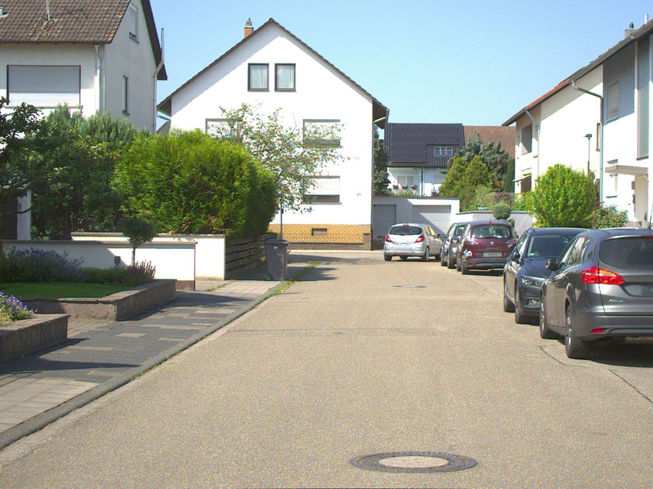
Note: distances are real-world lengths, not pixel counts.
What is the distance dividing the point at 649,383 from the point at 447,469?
222 inches

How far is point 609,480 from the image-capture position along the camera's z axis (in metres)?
8.28

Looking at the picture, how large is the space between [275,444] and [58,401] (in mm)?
2909

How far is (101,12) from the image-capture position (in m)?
47.7

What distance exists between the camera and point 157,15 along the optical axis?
53.5 metres

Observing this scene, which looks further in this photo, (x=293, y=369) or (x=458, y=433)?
(x=293, y=369)

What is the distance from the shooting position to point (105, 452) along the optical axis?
939cm

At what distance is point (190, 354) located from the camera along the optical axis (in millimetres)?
16385

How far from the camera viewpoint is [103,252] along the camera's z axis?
29.3 m

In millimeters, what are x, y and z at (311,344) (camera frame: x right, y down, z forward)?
(-189, 1239, 17407)

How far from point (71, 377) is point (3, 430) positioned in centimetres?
343

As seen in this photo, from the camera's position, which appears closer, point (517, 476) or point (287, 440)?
point (517, 476)

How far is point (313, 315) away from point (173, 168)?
1312 centimetres

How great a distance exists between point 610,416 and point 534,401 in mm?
922

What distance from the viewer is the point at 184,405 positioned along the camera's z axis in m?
11.6

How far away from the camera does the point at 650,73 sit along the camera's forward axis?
44.4m

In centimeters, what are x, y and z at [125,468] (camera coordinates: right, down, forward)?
(-126, 140, 881)

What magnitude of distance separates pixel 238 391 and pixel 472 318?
32.6ft

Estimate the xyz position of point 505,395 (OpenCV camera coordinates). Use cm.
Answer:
(158, 133, 1232)

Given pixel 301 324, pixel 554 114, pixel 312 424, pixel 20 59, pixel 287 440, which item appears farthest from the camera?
pixel 554 114

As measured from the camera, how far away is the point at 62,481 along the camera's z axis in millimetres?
8401

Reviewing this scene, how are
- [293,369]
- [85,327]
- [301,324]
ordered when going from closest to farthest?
[293,369] → [85,327] → [301,324]

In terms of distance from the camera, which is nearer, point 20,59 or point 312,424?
point 312,424
